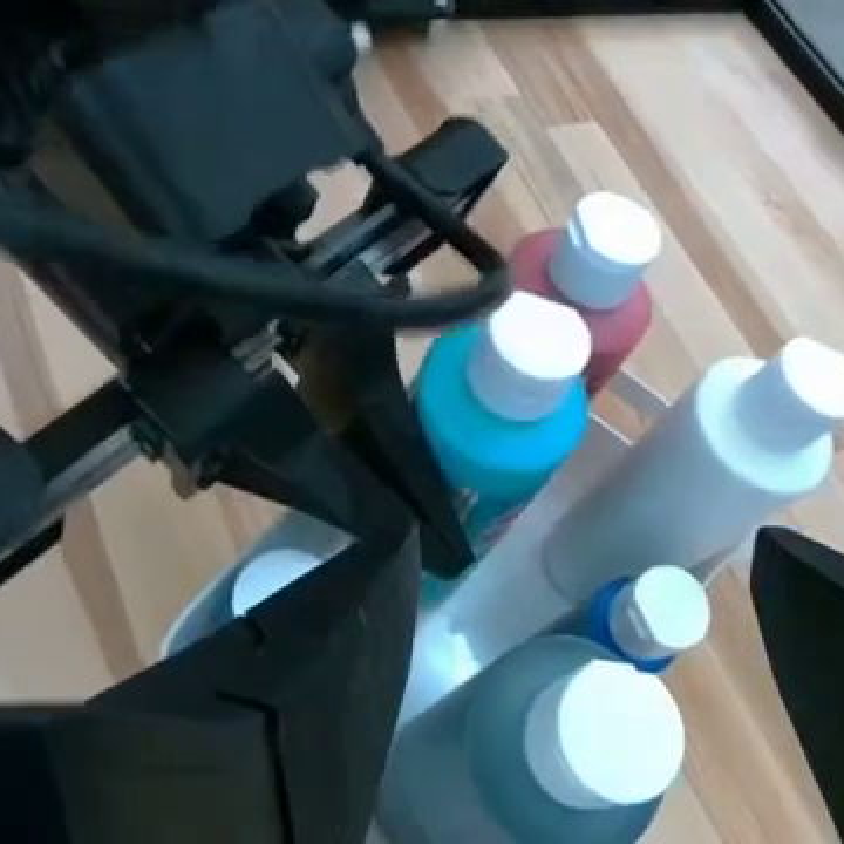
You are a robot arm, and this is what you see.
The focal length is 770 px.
Is the left half of the image free of the red bottle at (580, 261)? yes
If I drag the red bottle at (580, 261) straight away from the white bottle at (732, 455), which way does it move in the image, left or right? left
Cropping away the lower part of the picture bit by bit, which of the white bottle at (732, 455) or the blue bottle at (643, 617) is the last to remain? the white bottle
If we cropped this photo down to only its right half, would the white bottle at (732, 455) still be in it? yes
